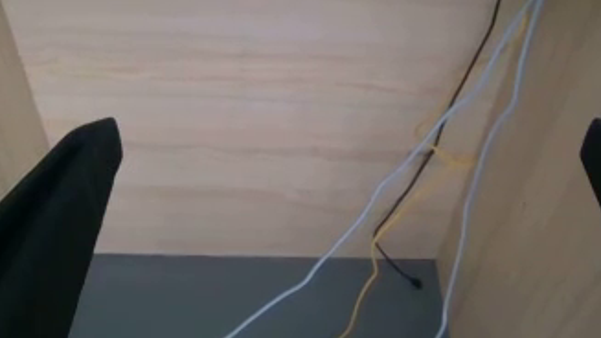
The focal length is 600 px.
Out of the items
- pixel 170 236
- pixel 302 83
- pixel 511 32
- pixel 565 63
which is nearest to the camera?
pixel 565 63

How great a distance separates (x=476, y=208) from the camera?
105.2 cm

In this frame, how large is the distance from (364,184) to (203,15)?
433mm

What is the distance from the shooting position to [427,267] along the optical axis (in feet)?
4.18

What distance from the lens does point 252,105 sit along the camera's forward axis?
99.0 cm

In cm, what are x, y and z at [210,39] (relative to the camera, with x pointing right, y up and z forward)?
(-13.0, 18.7, 89.8)

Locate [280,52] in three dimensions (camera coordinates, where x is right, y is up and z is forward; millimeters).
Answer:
(-30, 171, 913)

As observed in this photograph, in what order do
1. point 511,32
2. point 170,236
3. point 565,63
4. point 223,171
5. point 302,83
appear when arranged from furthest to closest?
point 170,236 → point 223,171 → point 302,83 → point 511,32 → point 565,63

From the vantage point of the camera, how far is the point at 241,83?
958 millimetres

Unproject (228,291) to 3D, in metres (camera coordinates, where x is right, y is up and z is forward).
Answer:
(-0.142, -0.242, 1.231)

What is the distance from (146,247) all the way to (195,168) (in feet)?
0.87

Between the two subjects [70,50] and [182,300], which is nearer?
[70,50]

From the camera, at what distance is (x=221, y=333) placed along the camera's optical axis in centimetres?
117.5

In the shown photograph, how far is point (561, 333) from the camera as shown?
0.76 metres

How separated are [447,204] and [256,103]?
418 mm

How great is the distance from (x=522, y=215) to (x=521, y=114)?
14.4cm

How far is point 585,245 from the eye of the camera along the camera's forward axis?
707 millimetres

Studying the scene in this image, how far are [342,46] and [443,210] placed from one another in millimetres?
417

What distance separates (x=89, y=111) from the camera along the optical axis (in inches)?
39.41

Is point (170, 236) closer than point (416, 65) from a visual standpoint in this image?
No

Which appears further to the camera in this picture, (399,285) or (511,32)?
(399,285)

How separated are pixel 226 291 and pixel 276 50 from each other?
0.54 metres

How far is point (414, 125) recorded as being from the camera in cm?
101.7
